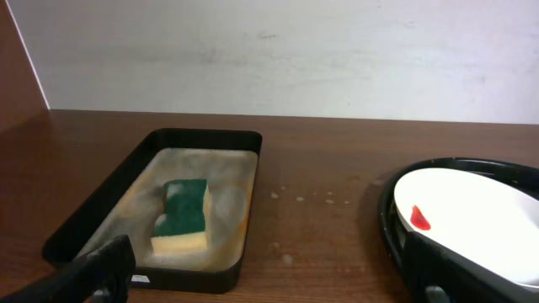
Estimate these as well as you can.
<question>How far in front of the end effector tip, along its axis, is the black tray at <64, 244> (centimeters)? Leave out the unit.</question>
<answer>13.0</answer>
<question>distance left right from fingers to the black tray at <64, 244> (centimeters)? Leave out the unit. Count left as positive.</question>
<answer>+20.4</answer>
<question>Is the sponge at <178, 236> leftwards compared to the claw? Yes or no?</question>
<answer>yes</answer>
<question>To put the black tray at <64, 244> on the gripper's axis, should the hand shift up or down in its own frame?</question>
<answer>down</answer>
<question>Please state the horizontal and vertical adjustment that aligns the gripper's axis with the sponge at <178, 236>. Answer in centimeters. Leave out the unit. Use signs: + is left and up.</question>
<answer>[+9.3, -12.9]</answer>
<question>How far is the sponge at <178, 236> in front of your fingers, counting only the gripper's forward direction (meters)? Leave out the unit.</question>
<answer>0.143</answer>
